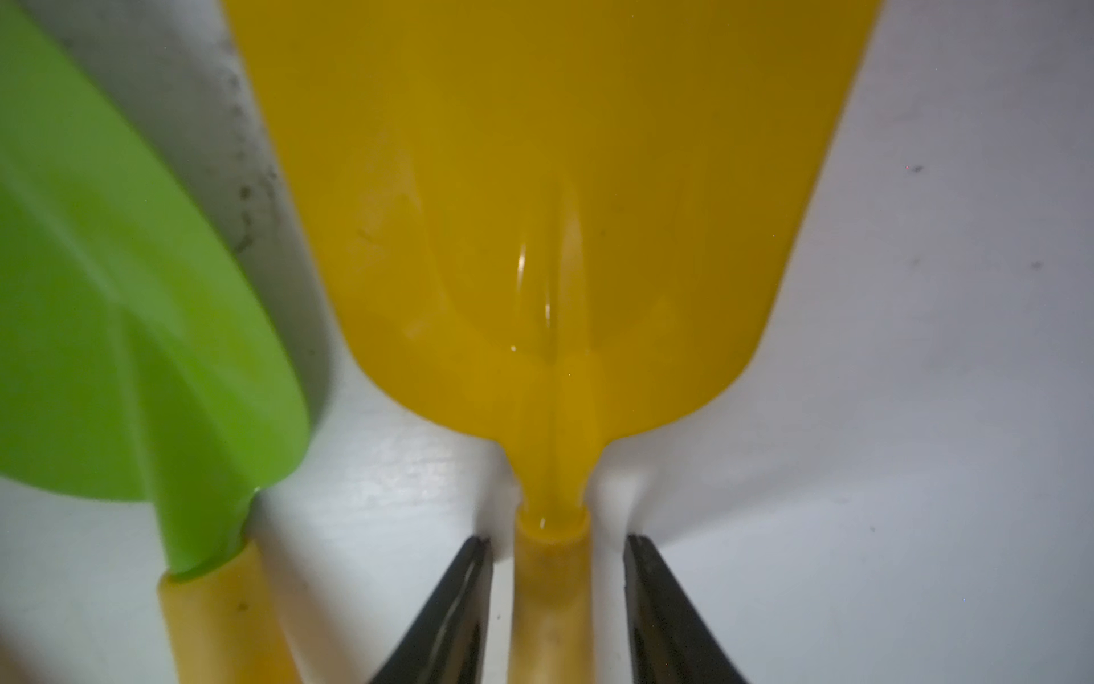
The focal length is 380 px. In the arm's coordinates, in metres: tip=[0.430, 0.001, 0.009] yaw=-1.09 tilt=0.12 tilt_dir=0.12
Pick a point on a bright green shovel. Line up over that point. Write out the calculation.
Bright green shovel: at (154, 402)
Spot straight below the gripper: (548, 559)
Offset right in the picture: about -0.078 m
Offset up in the picture: about 0.044 m
Picture right, in the arm's axes = (cos(yaw), sin(yaw)) = (cos(-1.09), sin(-1.09)) = (0.462, -0.887)
Picture up, in the arm's axes = (-sin(yaw), cos(yaw)) = (0.887, 0.462)
Move = offset right * picture right + offset up * picture up = -0.078 * (0.462, -0.887) + 0.044 * (0.887, 0.462) = (0.003, 0.090) m
Target = tip + move = (0.430, 0.001) + (0.003, 0.090) = (0.433, 0.091) m
Length of the move = sqrt(0.003^2 + 0.090^2) = 0.090 m
Already lined up (within 0.02 m)? 0.090 >= 0.02, so no
